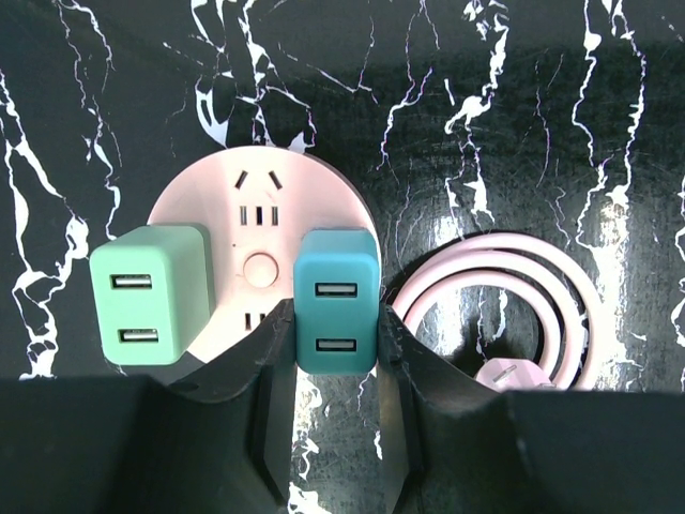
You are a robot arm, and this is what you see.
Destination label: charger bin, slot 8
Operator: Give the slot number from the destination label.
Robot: Slot 8
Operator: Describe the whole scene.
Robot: A round pink power socket sits on a black surface with white marble veins, with a green two-port USB block at its left and a blue one at its lower right between the gripper's fingers. A pink cable is coiled to the right, with its plug near the bottom of the coil.
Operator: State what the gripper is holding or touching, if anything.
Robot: The gripper's fingers are closed around a blue block with two USB ports.
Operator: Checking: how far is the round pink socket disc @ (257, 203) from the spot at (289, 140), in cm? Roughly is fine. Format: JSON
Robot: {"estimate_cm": 4}
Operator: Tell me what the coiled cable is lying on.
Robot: The coiled pink cable is lying on a black marble-patterned surface with white veins.
